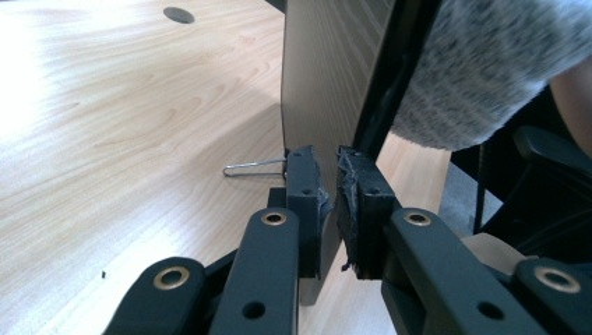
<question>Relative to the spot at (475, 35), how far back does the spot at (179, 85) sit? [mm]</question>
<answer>About 265 millimeters</answer>
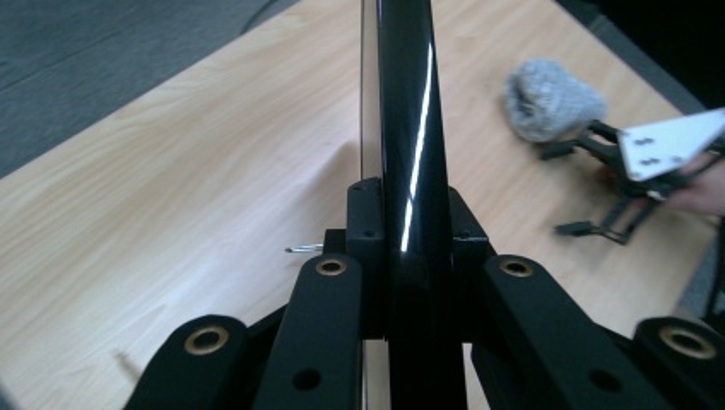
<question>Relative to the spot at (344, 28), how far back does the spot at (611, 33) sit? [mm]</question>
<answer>About 940 millimeters</answer>
